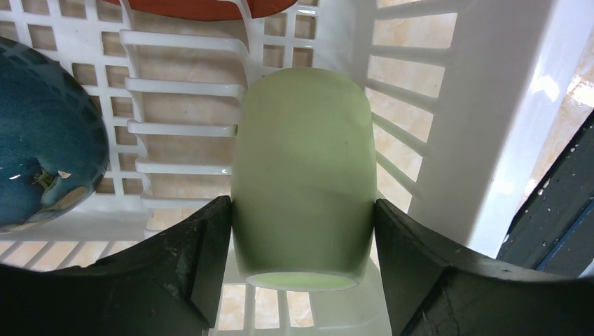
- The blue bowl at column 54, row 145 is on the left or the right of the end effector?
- Left, no doubt.
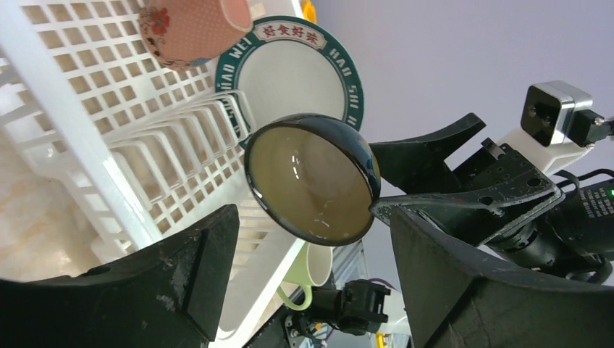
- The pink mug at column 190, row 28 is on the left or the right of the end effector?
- Left, no doubt.
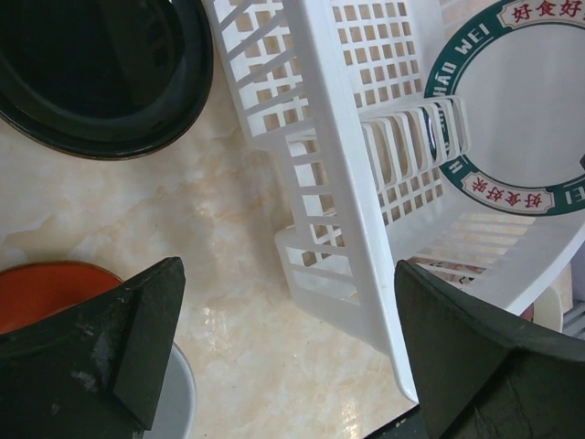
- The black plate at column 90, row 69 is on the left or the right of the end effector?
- Left, no doubt.
